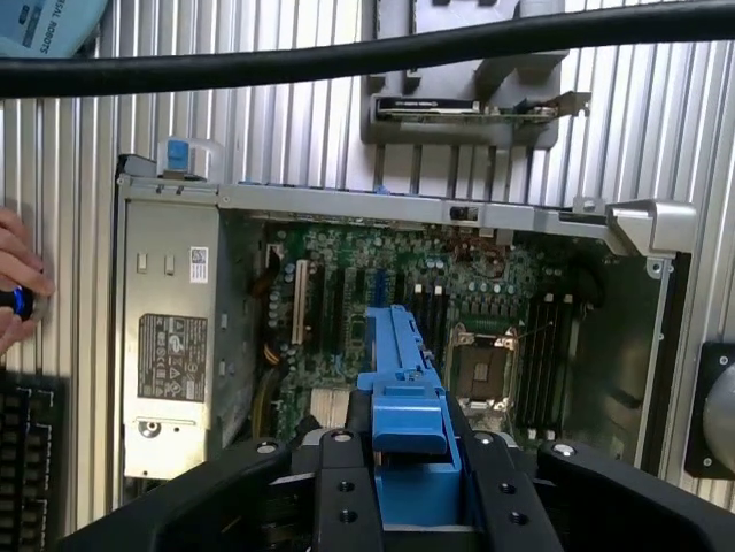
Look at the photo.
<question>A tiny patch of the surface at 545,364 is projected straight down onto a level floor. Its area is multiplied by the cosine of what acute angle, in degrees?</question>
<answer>2°.</answer>
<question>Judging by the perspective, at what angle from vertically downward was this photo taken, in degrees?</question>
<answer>6°.</answer>
